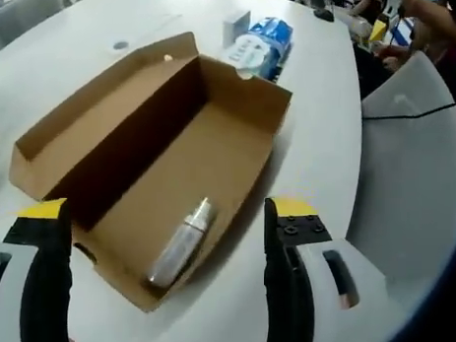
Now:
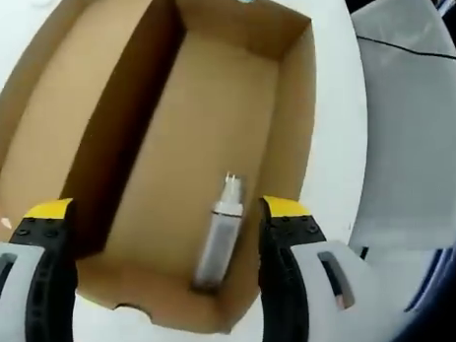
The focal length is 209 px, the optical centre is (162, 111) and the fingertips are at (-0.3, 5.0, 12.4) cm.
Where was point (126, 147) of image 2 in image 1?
[131, 171]
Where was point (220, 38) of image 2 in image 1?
[225, 109]
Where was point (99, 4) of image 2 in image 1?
[153, 65]
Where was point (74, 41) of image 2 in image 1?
[125, 87]
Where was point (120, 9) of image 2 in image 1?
[160, 72]
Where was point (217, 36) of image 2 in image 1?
[223, 107]
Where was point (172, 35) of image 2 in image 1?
[192, 102]
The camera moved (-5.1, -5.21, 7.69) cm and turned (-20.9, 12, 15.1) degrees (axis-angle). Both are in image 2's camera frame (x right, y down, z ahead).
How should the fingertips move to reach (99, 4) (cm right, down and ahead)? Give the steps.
Match in image 1: (153, 65)
Lens distortion: too large to triangulate
Depth by eye ~ 24.5 cm
Right of the camera ~ -8.4 cm
Down from the camera ~ -14.3 cm
Offset = (right, down, depth) - fingertips = (-8.4, -14.3, 24.5) - (-0.3, 5.0, 12.4) = (-8.1, -19.3, 12.1) cm
Between the fingers? no
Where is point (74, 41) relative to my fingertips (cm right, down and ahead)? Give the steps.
Match in image 1: (125, 87)
Lens distortion: too large to triangulate
Depth by eye ~ 22.2 cm
Right of the camera ~ -10.5 cm
Down from the camera ~ -8.2 cm
Offset = (right, down, depth) - fingertips = (-10.5, -8.2, 22.2) - (-0.3, 5.0, 12.4) = (-10.2, -13.2, 9.8) cm
Between the fingers? no
